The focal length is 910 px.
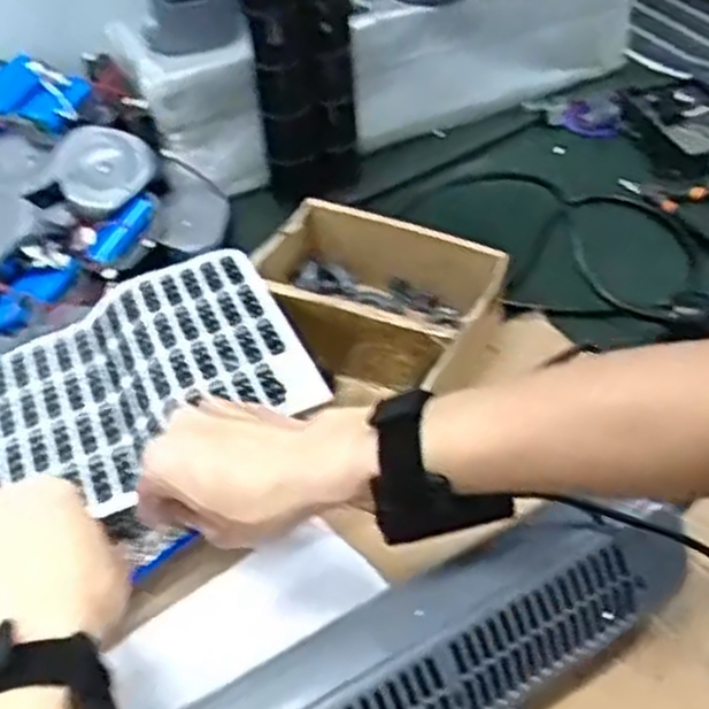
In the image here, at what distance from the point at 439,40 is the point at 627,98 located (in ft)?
0.695

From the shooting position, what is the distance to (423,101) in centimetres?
88.1

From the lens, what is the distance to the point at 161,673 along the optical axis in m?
0.488

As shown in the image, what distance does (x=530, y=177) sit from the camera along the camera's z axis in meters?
0.773

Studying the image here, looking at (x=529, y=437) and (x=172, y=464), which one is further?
(x=172, y=464)

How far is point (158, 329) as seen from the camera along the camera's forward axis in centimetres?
59.9

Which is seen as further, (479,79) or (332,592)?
(479,79)

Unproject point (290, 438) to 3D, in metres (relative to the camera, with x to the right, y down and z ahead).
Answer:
(-0.030, 0.040, 0.429)

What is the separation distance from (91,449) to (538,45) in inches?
25.57

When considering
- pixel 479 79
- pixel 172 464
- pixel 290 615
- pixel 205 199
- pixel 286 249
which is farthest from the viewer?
pixel 479 79

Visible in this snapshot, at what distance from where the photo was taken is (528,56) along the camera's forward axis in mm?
947

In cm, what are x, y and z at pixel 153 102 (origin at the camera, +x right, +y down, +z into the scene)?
(-16.9, -21.1, 78.0)

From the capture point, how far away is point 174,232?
75.9 centimetres

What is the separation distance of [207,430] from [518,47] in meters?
0.651

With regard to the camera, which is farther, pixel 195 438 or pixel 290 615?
pixel 290 615

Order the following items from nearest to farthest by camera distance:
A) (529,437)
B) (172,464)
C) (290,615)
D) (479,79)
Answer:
1. (529,437)
2. (172,464)
3. (290,615)
4. (479,79)

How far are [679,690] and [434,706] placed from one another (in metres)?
0.148

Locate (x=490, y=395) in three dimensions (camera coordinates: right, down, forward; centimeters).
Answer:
(5.9, 1.8, 39.7)

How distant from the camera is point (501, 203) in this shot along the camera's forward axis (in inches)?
31.62

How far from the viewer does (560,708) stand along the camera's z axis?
472 millimetres

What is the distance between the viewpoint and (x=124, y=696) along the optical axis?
48.1cm

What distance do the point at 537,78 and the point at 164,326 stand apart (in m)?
0.550

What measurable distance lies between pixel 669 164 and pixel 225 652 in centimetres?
60.9
